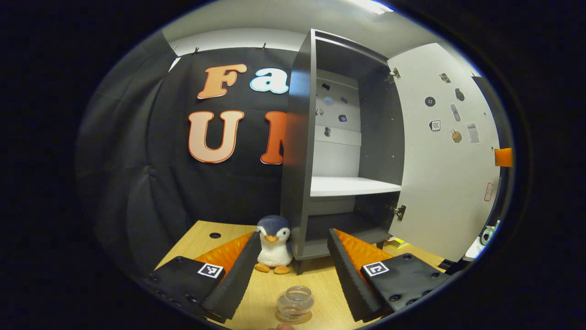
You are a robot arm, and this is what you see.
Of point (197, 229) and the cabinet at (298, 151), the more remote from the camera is point (197, 229).
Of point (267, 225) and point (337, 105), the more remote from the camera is point (337, 105).
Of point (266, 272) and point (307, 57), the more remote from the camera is point (266, 272).
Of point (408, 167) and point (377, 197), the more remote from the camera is point (377, 197).
